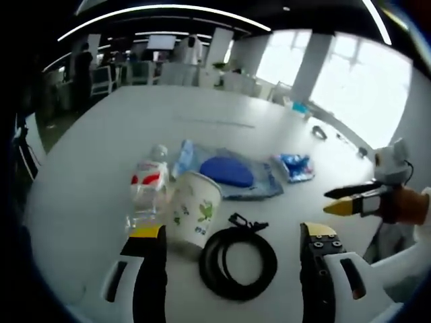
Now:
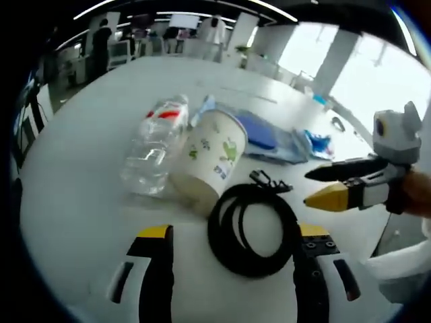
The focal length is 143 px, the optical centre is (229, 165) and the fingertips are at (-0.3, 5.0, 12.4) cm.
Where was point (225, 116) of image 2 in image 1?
[199, 178]
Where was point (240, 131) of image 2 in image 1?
[214, 188]
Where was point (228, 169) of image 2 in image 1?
[207, 225]
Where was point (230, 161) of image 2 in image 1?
[208, 219]
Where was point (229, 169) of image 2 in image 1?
[207, 225]
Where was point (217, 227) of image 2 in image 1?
[205, 266]
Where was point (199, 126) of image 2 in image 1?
[178, 189]
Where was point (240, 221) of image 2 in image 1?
[224, 259]
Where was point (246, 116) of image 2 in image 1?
[223, 154]
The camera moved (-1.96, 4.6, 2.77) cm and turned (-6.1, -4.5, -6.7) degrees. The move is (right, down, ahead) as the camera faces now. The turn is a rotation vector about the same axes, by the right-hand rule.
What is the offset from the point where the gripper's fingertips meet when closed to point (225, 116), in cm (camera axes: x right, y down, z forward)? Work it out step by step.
In image 1: (199, 178)
Lens distortion: small
With the camera's turn undone = (199, 178) rotated by (6.1, 4.5, 6.7) degrees = (210, 160)
Parallax in y = 160 - 116 = 44 px
Pixels from centre = 160 - 165 = -5 px
Depth = (focal length × move down - pixels from centre × move ahead) / parallax = (143 × 4.6 - (-5) × 2.77) / 44 = (657.8 - (-13.85)) / 44 = 671.65 / 44 = 15.3 cm
Right of the camera ≈ -0.4 cm
Down from the camera ≈ -5.5 cm
From the fingertips = (right, down, depth) - fingertips = (-0.4, -5.5, 15.3) - (-0.3, 5.0, 12.4) = (-0.1, -10.5, 2.9) cm
Between the fingers? no
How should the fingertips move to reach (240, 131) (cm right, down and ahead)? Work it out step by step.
In image 1: (214, 188)
Lens distortion: small
With the camera's turn undone = (214, 188) rotated by (6.1, 4.5, 6.7) degrees = (224, 171)
Parallax in y = 171 - 131 = 40 px
Pixels from centre = 171 - 165 = 6 px
Depth = (focal length × move down - pixels from centre × move ahead) / parallax = (143 × 4.6 - 6 × 2.77) / 40 = (657.8 - 16.62) / 40 = 641.18 / 40 = 16.0 cm
Right of the camera = (x - centre x) × depth / focal length = (240 - 229) × 16.0 / 143 = 1.2 cm
Down from the camera = (y - centre y) × depth / focal length = (131 - 165) × 16.0 / 143 = -3.8 cm
From the fingertips = (right, down, depth) - fingertips = (1.2, -3.8, 16.0) - (-0.3, 5.0, 12.4) = (1.5, -8.8, 3.6) cm
Between the fingers? no
